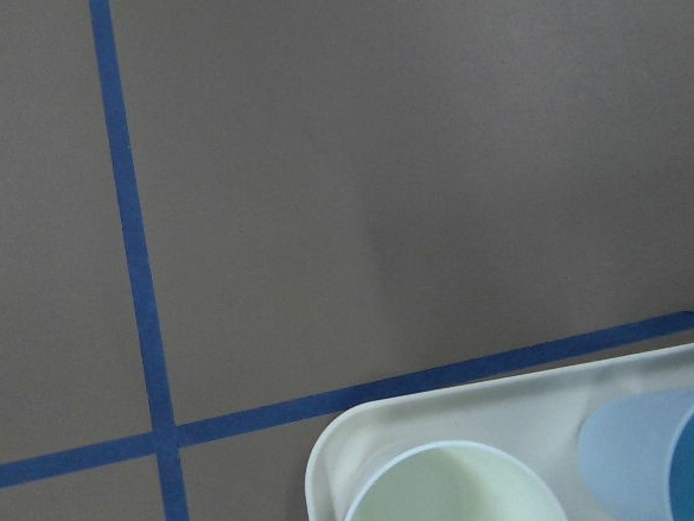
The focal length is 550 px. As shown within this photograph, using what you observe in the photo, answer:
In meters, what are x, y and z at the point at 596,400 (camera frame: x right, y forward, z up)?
(0.117, 0.257, -0.066)

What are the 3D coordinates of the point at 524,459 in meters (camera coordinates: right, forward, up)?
(0.081, 0.249, -0.091)

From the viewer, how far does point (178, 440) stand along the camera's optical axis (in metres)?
0.24

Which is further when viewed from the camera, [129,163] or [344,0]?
[344,0]

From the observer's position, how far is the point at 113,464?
0.24 m

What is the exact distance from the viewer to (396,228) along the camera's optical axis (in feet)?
0.88

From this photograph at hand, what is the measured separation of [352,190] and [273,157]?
42 mm

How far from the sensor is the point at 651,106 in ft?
0.96

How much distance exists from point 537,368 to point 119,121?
23.2cm

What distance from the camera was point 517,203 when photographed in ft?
0.90

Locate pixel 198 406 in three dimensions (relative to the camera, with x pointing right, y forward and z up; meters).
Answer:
(-0.065, 0.244, -0.065)

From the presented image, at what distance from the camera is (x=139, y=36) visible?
0.28m

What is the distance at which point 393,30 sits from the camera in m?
0.29

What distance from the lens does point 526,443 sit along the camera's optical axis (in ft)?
0.82

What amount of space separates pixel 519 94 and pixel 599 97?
0.04m

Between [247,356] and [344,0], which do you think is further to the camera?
[344,0]

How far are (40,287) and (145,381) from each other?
63 mm

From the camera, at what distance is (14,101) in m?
0.27

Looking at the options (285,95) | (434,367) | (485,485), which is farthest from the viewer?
(285,95)

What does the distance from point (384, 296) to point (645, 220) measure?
141 millimetres

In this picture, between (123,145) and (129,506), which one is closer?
(129,506)

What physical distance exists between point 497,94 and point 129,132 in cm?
18.5

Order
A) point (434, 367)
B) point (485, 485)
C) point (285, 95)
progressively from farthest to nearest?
point (285, 95), point (434, 367), point (485, 485)
